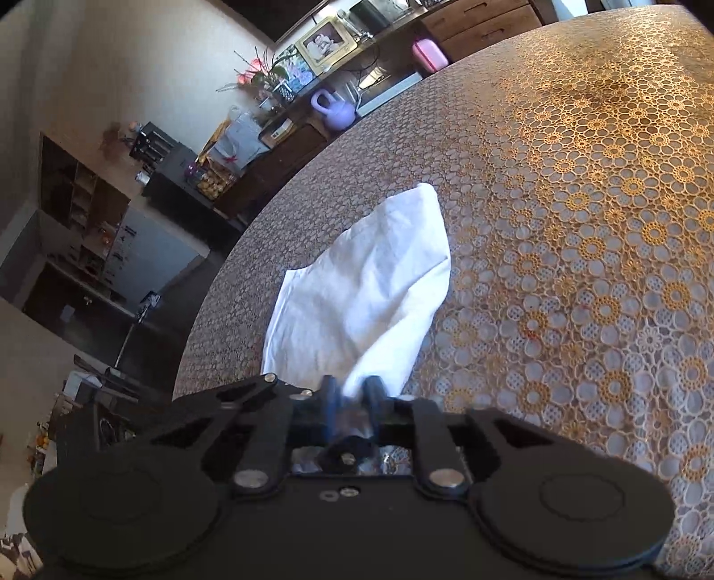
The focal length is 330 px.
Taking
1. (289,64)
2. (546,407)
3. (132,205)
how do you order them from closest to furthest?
(546,407)
(289,64)
(132,205)

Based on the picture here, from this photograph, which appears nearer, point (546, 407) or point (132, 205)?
point (546, 407)

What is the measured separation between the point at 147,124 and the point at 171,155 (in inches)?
14.73

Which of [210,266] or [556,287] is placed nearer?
[556,287]

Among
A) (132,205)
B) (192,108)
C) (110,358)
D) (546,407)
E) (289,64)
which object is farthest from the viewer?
(110,358)

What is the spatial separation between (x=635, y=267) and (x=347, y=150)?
48.7 cm

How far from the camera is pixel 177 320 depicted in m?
2.66

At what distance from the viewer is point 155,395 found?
219.8cm

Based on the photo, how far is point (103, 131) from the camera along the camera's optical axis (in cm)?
193.8

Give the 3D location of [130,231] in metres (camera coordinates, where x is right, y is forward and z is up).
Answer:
(-2.211, 2.719, 0.728)

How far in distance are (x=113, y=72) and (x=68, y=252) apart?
10.016 feet

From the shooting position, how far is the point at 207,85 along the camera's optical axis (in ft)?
5.57

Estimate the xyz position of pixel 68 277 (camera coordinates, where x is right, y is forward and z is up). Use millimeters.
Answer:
(-4321, 3664, 417)

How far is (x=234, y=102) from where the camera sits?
5.920 ft

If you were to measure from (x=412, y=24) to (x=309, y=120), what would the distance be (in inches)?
29.46

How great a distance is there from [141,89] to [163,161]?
2.069 ft

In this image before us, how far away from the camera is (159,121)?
193.9 cm

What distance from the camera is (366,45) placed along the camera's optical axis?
1266 mm

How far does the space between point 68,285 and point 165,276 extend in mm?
2340

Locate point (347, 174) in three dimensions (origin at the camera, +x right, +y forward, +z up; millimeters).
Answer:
(-6, 471, 195)

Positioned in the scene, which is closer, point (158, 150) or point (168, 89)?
point (168, 89)

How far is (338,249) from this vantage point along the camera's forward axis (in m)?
0.31

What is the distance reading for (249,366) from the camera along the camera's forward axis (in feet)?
1.22
